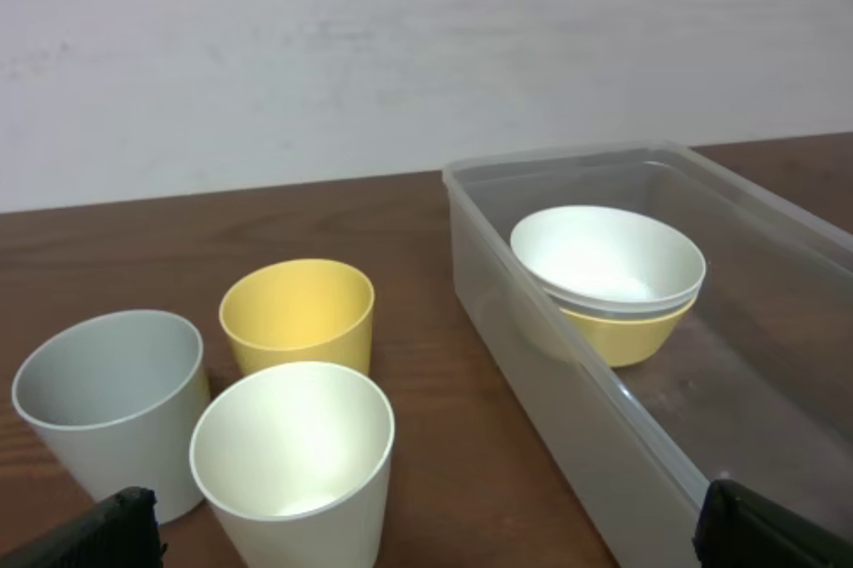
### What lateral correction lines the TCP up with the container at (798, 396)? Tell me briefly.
Probably 23.1 cm to the right.

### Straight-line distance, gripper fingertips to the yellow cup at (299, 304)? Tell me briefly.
Looks like 23.4 cm.

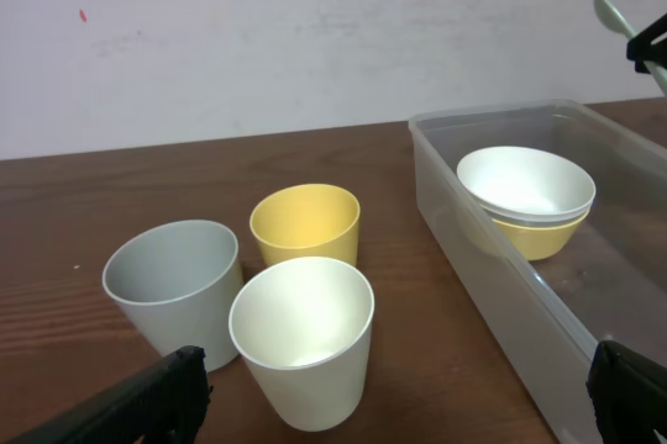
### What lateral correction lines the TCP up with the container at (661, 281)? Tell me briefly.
Probably 23.1 cm to the right.

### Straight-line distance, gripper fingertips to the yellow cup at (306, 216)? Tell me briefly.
Looks like 23.4 cm.

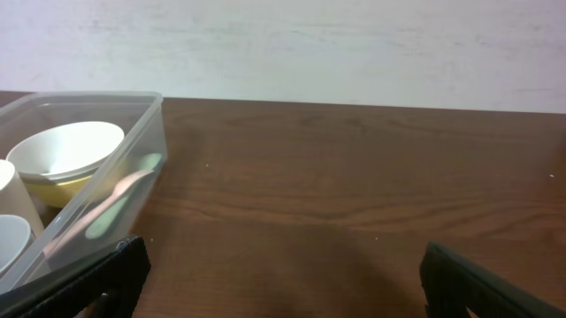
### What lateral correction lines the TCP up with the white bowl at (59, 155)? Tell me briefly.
Probably 28.0 cm to the left.

